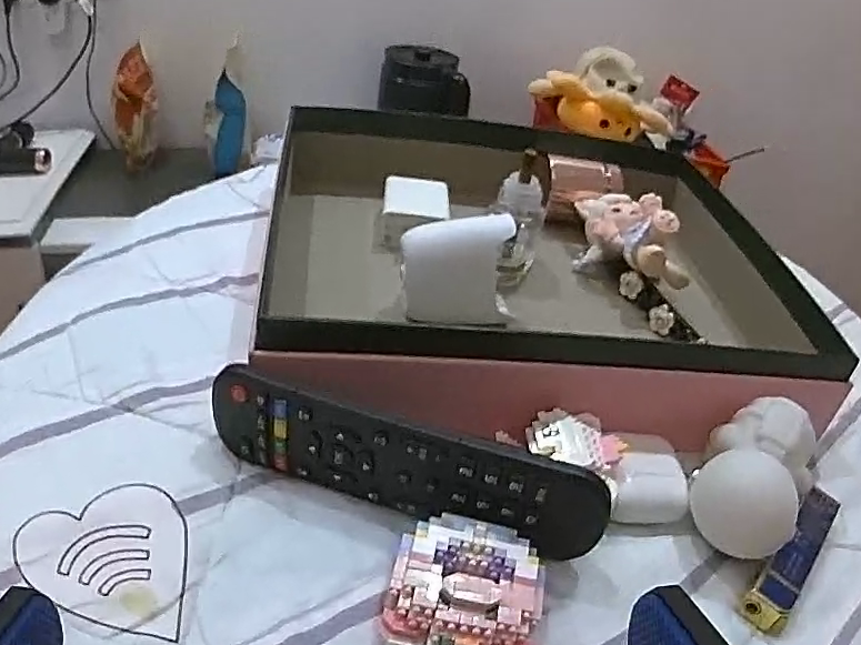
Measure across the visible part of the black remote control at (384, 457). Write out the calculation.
True size ≈ 15.1 cm
Opposite edges: (214, 405), (606, 525)
Size in pixels = √((606 − 214)² + (525 − 405)²) = 410 px
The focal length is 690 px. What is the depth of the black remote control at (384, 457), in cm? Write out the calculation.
Depth = focal length × true size / size in pixels = 690 × 15.1 / 410 = 25.4 cm
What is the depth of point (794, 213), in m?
1.36
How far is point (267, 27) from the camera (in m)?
1.09
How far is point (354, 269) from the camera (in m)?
0.37
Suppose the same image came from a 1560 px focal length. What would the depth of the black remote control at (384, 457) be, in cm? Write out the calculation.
Depth = focal length × true size / size in pixels = 1560 × 15.1 / 410 = 57.5 cm
